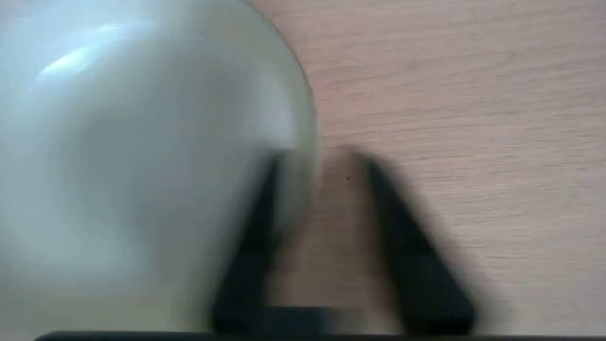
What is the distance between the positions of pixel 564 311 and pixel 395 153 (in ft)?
0.300

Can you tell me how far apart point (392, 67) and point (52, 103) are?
154mm

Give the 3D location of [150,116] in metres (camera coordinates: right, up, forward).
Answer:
(-0.066, 0.023, 0.136)

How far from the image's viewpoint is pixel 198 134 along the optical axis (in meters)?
0.137

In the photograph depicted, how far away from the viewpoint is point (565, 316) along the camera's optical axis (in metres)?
0.124

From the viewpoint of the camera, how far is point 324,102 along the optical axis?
14.8cm

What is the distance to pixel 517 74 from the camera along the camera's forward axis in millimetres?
147

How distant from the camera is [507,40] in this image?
5.92 inches

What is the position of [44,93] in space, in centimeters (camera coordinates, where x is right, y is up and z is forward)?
(-11.1, 3.3, 13.4)

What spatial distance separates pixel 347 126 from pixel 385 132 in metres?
0.018

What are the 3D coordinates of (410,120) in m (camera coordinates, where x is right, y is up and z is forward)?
(0.051, 0.023, 0.146)

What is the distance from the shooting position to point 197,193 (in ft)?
0.452

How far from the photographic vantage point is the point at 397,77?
0.489 feet

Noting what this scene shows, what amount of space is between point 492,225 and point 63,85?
0.194 meters

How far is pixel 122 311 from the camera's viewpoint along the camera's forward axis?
0.433 ft

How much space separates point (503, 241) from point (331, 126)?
3.47 inches

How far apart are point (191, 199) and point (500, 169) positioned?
137mm

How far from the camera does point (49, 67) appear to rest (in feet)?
0.443
